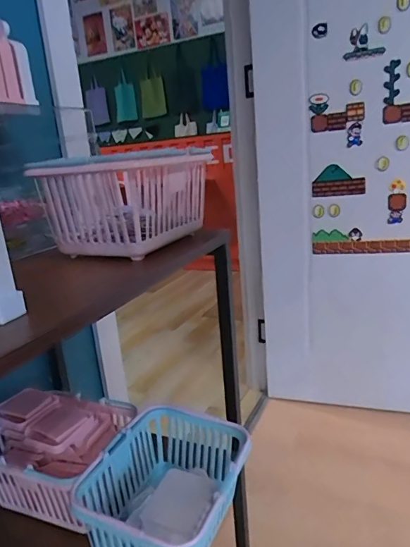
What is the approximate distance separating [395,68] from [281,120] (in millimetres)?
322

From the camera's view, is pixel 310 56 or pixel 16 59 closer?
pixel 16 59

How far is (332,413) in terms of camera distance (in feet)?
4.716

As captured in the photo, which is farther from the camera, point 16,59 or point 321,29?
point 321,29

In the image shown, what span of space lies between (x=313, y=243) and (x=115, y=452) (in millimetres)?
1046

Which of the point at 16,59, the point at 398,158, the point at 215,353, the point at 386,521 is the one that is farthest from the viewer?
the point at 215,353

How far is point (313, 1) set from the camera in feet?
3.695

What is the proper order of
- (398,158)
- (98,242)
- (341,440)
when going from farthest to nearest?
(341,440), (398,158), (98,242)

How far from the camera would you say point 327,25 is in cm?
113.5

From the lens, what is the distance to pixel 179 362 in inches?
69.88

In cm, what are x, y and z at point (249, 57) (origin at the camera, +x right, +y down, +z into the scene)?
(13.3, -65.4, 126.6)

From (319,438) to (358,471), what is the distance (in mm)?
150

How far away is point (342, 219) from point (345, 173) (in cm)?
13.7

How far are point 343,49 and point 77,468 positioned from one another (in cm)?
119.4

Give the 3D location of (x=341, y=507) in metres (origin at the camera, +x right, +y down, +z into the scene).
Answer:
(0.368, 0.632, 1.129)

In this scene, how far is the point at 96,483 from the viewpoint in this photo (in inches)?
15.37

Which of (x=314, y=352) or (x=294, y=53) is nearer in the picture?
(x=294, y=53)

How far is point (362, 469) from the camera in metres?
1.242

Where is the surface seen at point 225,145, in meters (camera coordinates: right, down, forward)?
(0.124, -0.790, 2.583)

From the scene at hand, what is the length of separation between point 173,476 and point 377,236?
3.481ft

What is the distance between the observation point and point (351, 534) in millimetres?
1053

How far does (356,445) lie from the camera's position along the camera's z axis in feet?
4.342

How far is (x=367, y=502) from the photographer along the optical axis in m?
1.136
